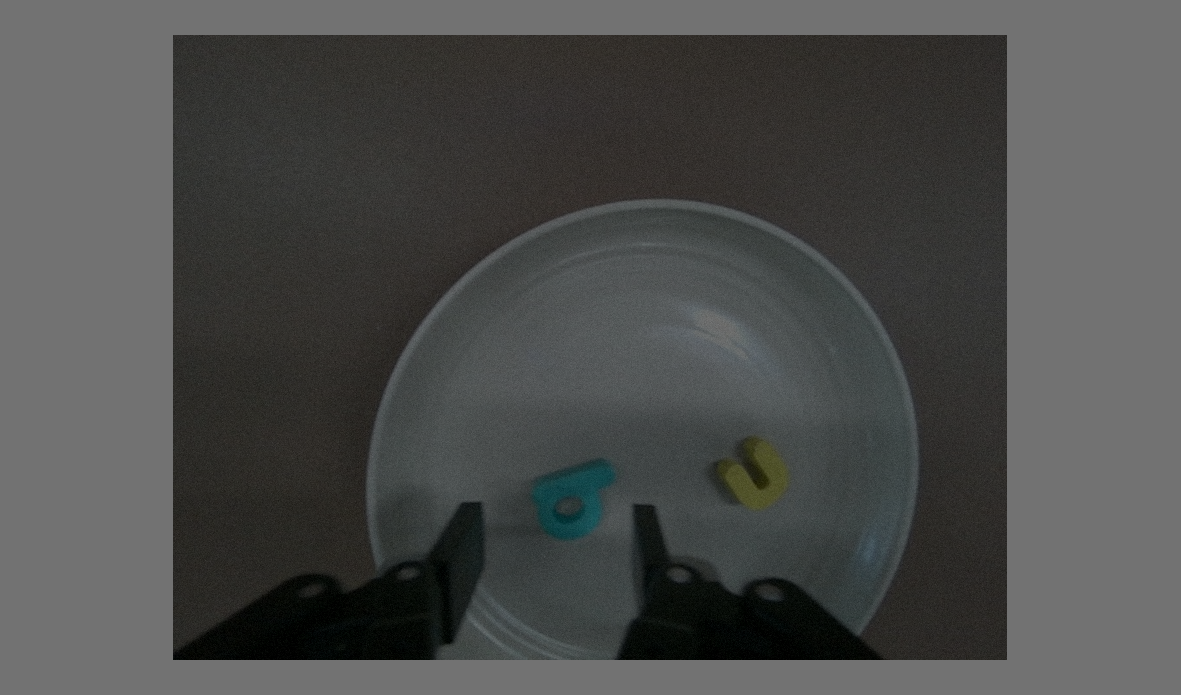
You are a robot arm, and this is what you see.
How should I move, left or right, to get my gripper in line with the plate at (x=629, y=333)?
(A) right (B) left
A
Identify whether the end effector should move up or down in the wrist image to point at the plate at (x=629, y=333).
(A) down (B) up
B
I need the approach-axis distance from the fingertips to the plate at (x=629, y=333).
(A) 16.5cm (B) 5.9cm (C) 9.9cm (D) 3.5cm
D
